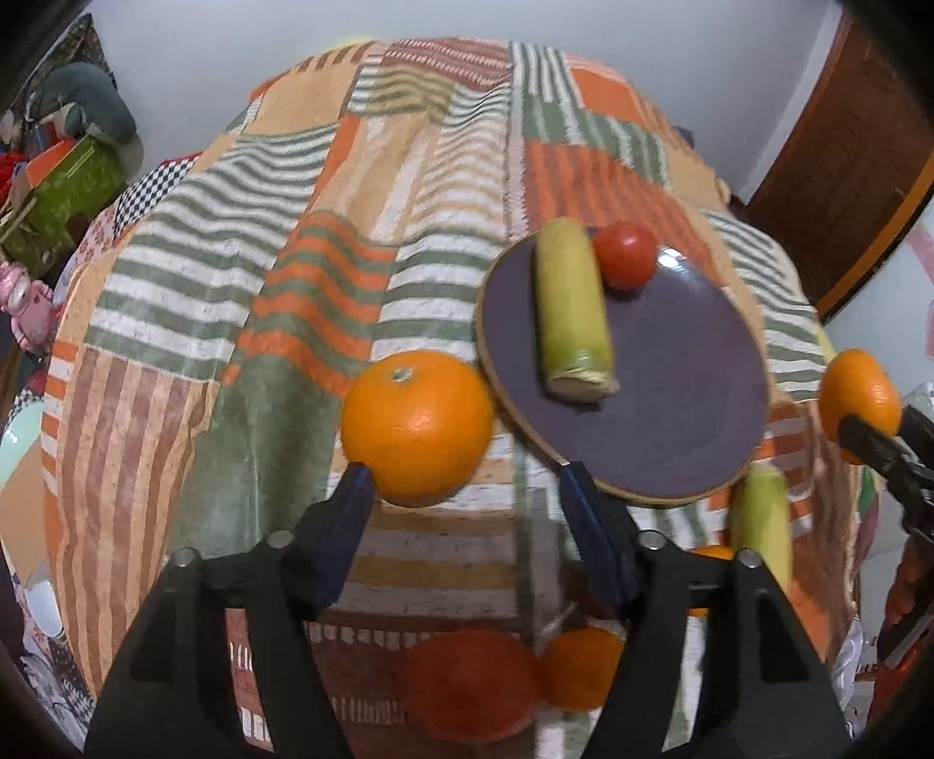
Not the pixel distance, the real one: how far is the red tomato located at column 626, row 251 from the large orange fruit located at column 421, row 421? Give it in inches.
Approximately 6.4 in
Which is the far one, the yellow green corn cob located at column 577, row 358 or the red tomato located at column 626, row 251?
The red tomato
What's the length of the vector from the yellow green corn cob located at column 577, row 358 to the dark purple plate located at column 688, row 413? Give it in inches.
Approximately 3.4 in
